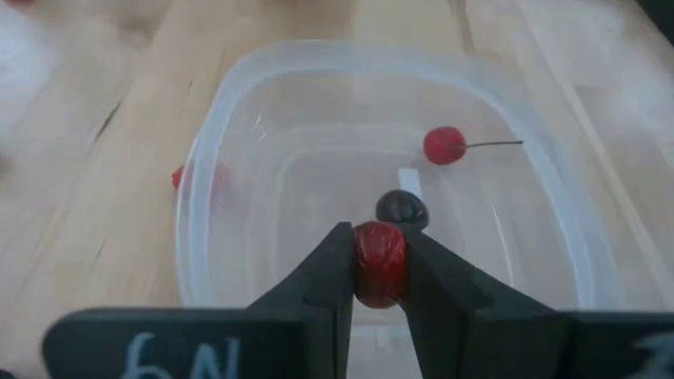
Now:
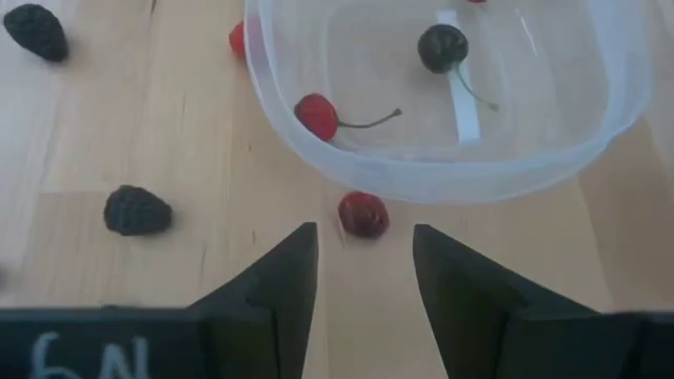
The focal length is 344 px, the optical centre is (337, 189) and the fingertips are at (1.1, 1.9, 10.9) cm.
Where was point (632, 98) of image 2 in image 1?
[600, 288]
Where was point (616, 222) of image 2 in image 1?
out of view
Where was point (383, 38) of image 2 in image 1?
[341, 193]
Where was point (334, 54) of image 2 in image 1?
[285, 203]
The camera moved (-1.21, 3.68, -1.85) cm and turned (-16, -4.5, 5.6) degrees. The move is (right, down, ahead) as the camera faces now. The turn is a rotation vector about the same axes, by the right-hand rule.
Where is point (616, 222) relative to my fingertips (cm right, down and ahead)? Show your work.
In image 1: out of view, so can't triangulate
Depth ≈ 17.6 cm
Right of the camera ≈ 14.5 cm
Down from the camera ≈ 1.7 cm
From the fingertips = (right, down, depth) - fingertips = (14.5, 1.7, 17.6) - (1.1, 1.9, 10.9) = (13.4, -0.2, 6.7) cm
Between the fingers? no
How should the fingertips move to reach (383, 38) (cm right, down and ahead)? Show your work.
In image 1: (341, 193)
Lens distortion: small
Without the rotation = (341, 193) rotated by (16, 4.5, -5.6) degrees = (364, 93)
Disparity in y = 93 - 38 = 55 px
Pixels from centre = 93 - 189 = -96 px
Depth = (focal length · move down - pixels from centre · move ahead) / disparity = (344 · 3.68 - (-96) · (-1.85)) / 55 = (1265.92 - 177.6) / 55 = 1088.32 / 55 = 19.8 cm
Right of the camera = (x - centre x) · depth / focal length = (383 - 337) · 19.8 / 344 = 2.6 cm
Down from the camera = (y - centre y) · depth / focal length = (38 - 189) · 19.8 / 344 = -8.7 cm
From the fingertips = (right, down, depth) - fingertips = (2.6, -8.7, 19.8) - (1.1, 1.9, 10.9) = (1.5, -10.6, 8.9) cm
Between the fingers? no
